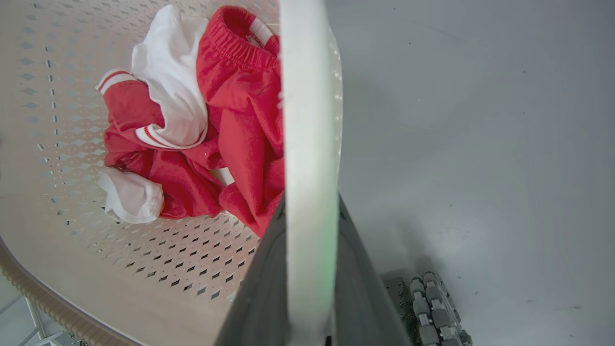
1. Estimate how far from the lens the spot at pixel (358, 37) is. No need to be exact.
Estimated at 15 inches.
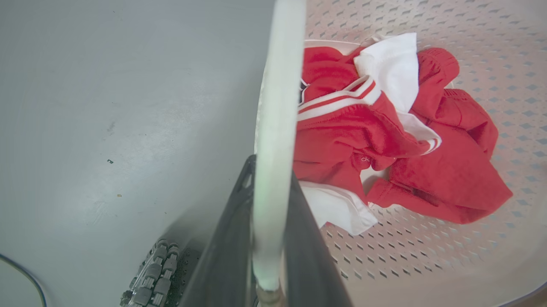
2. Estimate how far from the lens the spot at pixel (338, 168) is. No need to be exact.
Estimated at 9 inches.
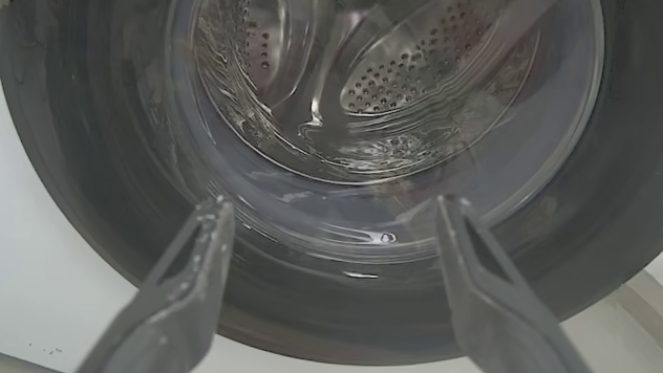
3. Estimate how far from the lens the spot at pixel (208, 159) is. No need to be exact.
Estimated at 17 inches.
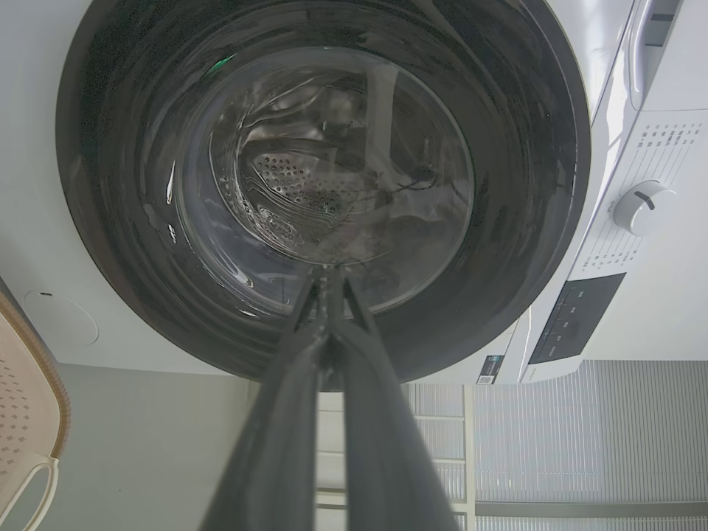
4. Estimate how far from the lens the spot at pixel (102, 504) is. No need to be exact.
Estimated at 29 inches.
